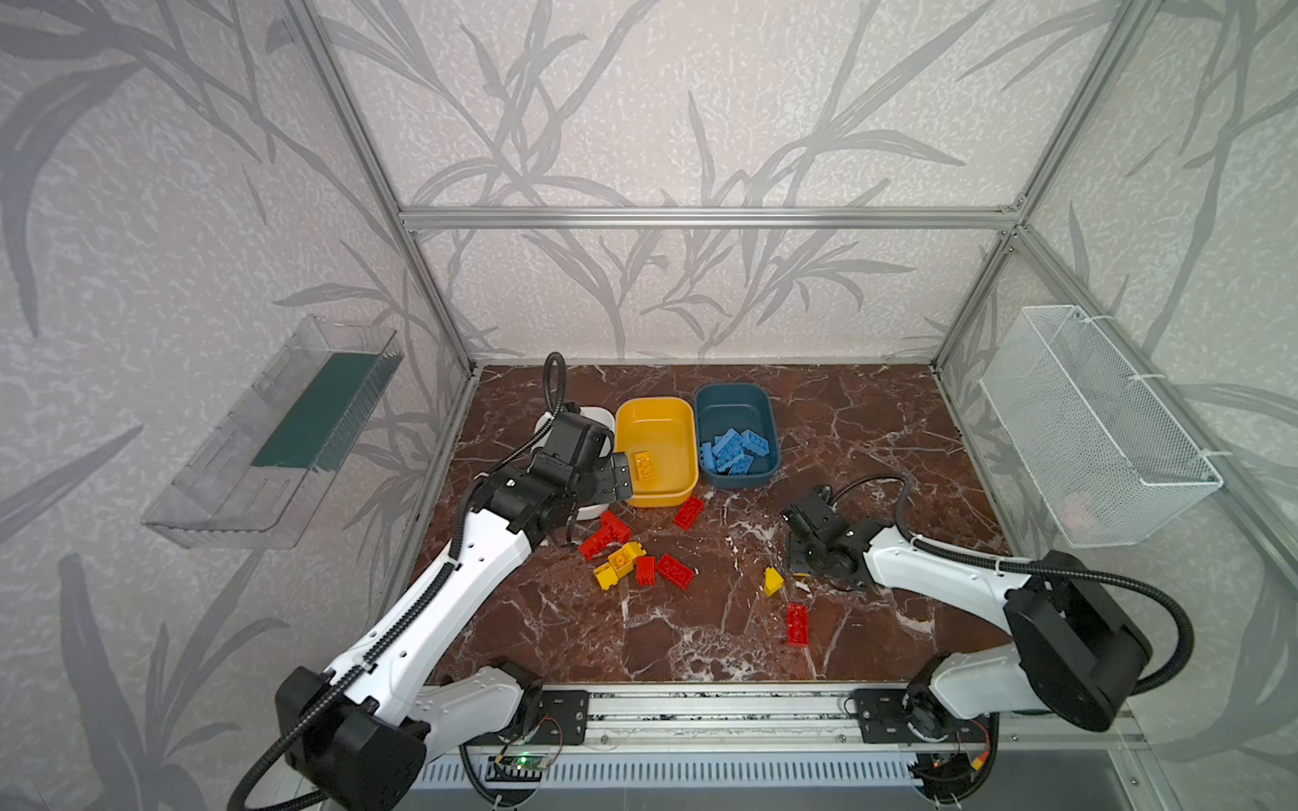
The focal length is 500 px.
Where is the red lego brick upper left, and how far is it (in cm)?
(612, 530), 91.9 cm
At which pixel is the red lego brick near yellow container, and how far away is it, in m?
(693, 506), 0.961 m
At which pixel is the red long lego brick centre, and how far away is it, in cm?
(668, 566), 88.9 cm
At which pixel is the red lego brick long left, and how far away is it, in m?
(593, 546), 0.903 m
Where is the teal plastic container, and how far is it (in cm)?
(720, 407), 113.2 cm
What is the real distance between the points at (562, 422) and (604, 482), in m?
0.15
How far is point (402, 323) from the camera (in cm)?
101.5
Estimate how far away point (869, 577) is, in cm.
62.3
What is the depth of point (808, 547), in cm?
79.0
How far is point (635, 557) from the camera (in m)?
0.89
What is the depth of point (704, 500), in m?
0.99
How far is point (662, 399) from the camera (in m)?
1.08
